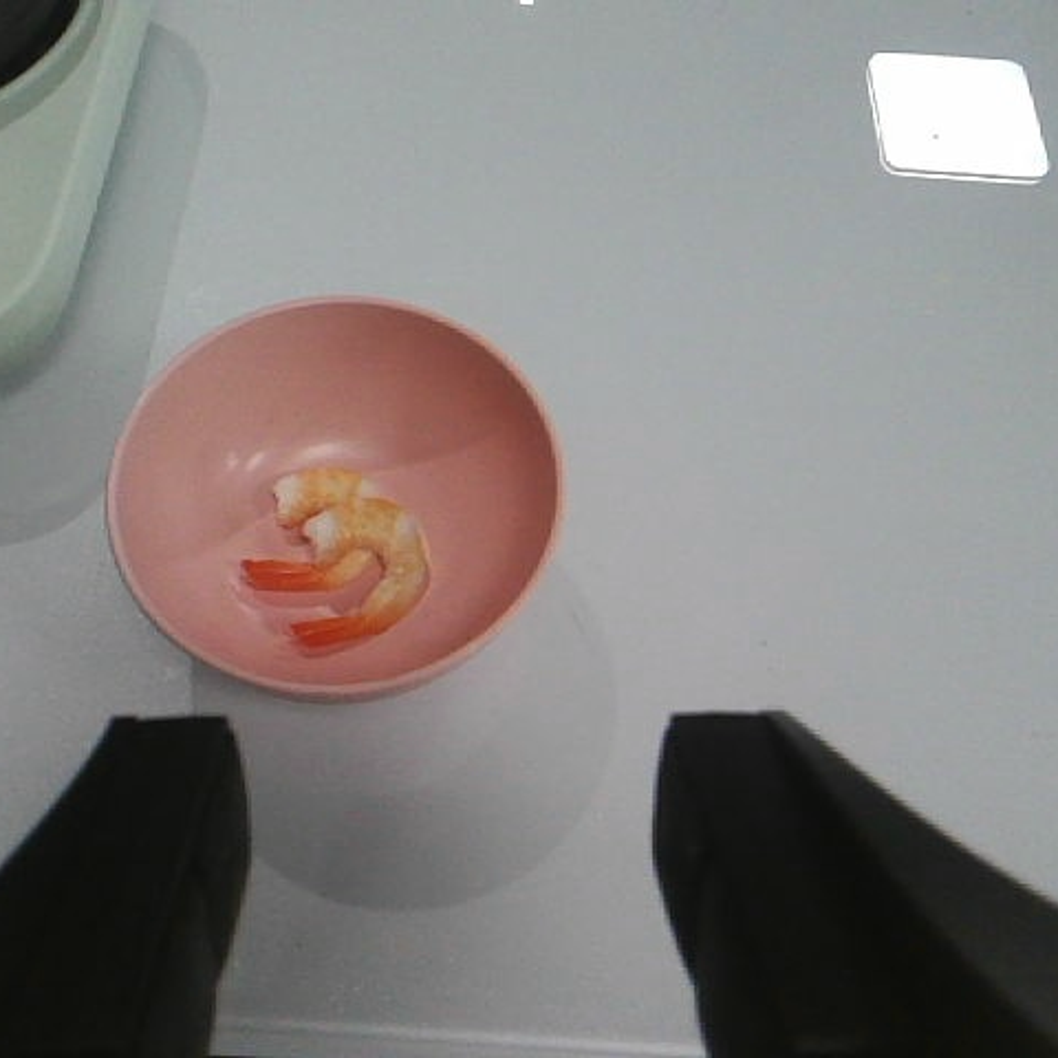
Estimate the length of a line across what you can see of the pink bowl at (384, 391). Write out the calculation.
Actual span ≈ 13.2 cm
Edge pixels: (141, 397), (527, 591)
Span in pixels = √((527 − 141)² + (591 − 397)²) = 432 px
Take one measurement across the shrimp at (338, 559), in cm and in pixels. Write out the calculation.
Actual span ≈ 4.4 cm
Edge pixels: (310, 517), (385, 629)
Span in pixels = √((385 − 310)² + (629 − 517)²) = 135 px
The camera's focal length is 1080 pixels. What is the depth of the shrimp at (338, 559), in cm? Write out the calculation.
Distance from the camera = focal length × actual span / span in pixels = 1080 × 4.4 / 135 = 35.2 cm
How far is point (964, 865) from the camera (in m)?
0.08
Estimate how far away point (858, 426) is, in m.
0.41
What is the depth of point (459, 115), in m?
0.48
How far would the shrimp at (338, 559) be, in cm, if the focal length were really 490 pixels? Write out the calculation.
Distance from the camera = focal length × actual span / span in pixels = 490 × 4.4 / 135 = 16.0 cm
